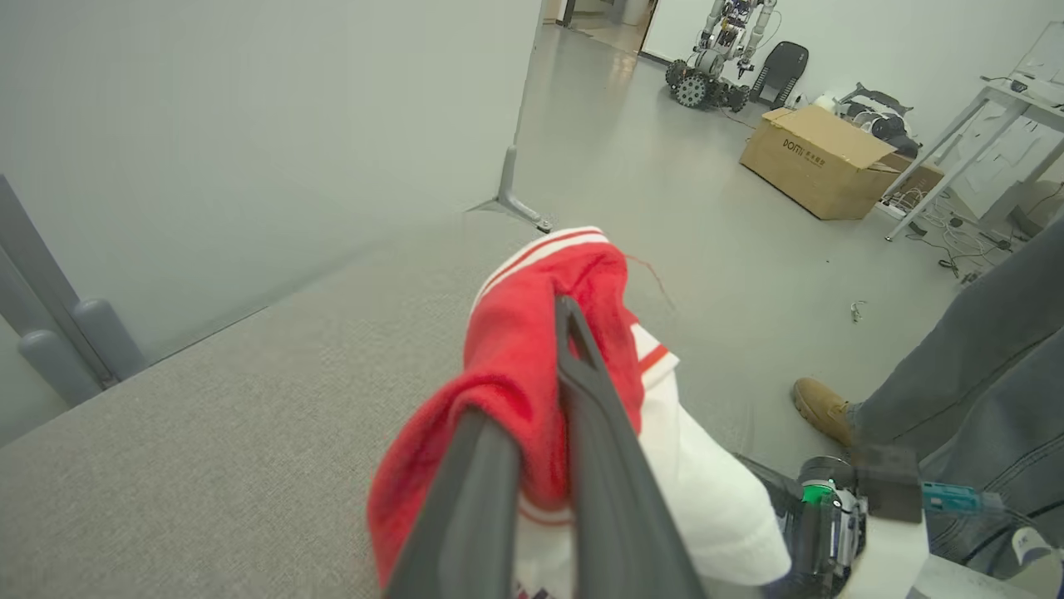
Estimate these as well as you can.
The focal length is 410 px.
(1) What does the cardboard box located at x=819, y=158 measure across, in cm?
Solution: approx. 46.8 cm
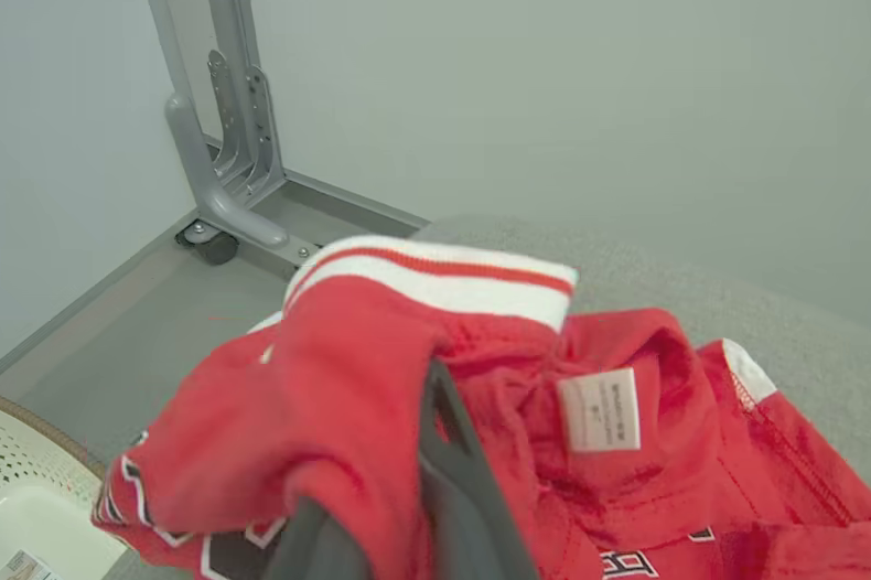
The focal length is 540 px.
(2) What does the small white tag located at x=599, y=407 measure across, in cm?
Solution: approx. 2.5 cm
